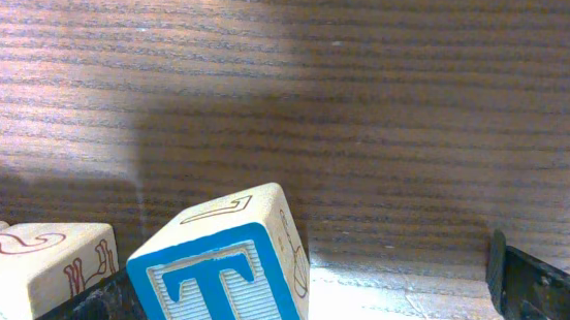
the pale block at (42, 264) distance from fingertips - 6 centimetres
